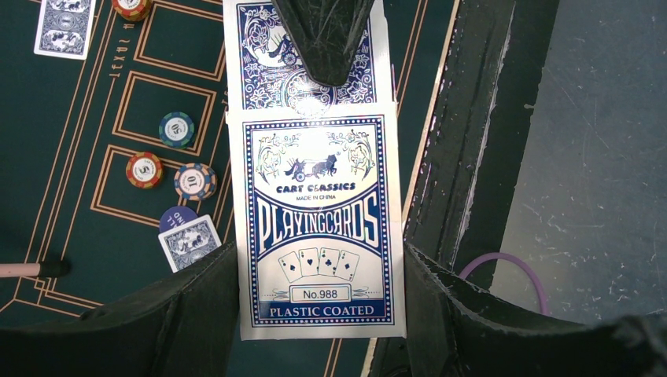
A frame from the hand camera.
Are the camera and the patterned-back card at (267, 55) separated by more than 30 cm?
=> No.
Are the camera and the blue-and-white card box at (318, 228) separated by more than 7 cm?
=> Yes.
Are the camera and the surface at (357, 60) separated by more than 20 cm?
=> No.
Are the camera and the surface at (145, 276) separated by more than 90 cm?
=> No.
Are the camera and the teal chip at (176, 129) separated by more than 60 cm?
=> No.
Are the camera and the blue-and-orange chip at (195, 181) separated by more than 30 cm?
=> Yes.
